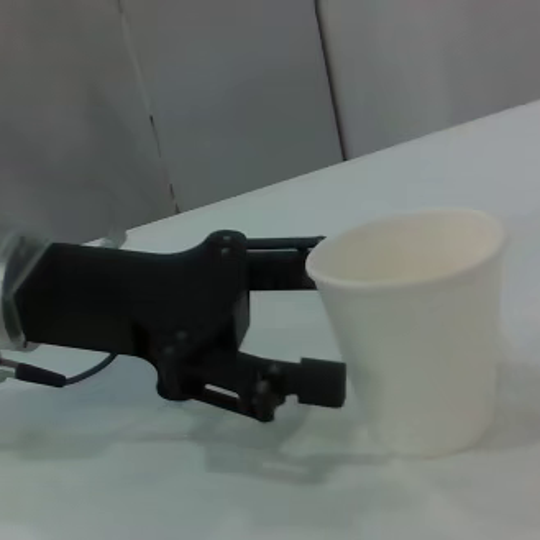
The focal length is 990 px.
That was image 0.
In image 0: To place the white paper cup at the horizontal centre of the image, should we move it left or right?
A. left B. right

A.

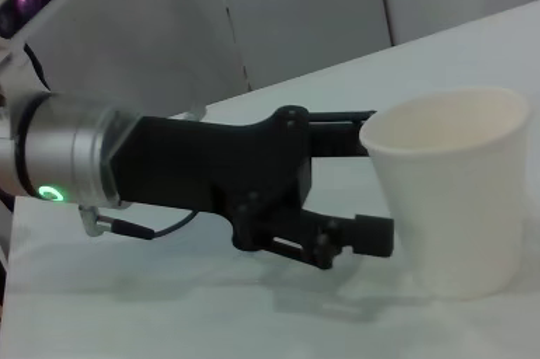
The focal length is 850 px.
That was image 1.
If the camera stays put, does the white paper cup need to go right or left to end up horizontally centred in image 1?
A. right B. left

B.

